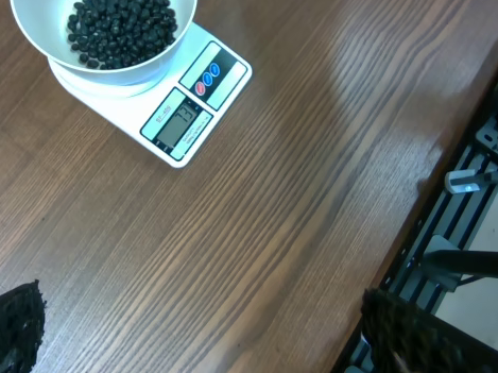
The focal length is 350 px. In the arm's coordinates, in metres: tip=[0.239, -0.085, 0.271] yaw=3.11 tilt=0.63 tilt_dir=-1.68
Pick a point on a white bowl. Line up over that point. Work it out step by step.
White bowl: at (44, 10)
Spot straight below the gripper: (194, 257)
Offset right in the image ≈ -0.156 m
Offset up in the image ≈ 0.242 m
Image right, in the arm's axes = (cos(yaw), sin(yaw)) = (cos(3.11), sin(3.11)) = (-1.000, 0.032)
Image up, in the arm's axes = (-sin(yaw), cos(yaw)) = (-0.032, -1.000)
Move = offset right × image right + offset up × image up = -0.156 × (-1.000, 0.032) + 0.242 × (-0.032, -1.000) = (0.148, -0.247) m
Target = tip + move = (0.239, -0.085) + (0.148, -0.247) = (0.387, -0.332) m
Length of the move = √(0.148² + (-0.247)²) = 0.288 m
Lined up before the move (within 0.02 m)? 0.288 ≥ 0.02, so no
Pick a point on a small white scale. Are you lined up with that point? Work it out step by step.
Small white scale: at (169, 117)
Spot straight below the gripper: (194, 257)
Offset right in the image ≈ -0.031 m
Offset up in the image ≈ 0.151 m
Image right, in the arm's axes = (cos(yaw), sin(yaw)) = (cos(3.11), sin(3.11)) = (-1.000, 0.032)
Image up, in the arm's axes = (-sin(yaw), cos(yaw)) = (-0.032, -1.000)
Move = offset right × image right + offset up × image up = -0.031 × (-1.000, 0.032) + 0.151 × (-0.032, -1.000) = (0.026, -0.152) m
Target = tip + move = (0.239, -0.085) + (0.026, -0.152) = (0.265, -0.237) m
Length of the move = √(0.026² + (-0.152)²) = 0.154 m
Lined up (within 0.02 m)? 0.154 ≥ 0.02, so no
